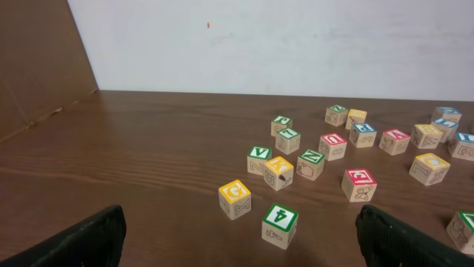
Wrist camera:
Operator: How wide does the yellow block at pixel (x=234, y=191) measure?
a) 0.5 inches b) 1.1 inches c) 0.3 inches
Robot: b)
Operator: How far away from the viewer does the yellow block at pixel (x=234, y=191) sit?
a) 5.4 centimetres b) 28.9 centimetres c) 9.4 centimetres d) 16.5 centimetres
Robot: b)
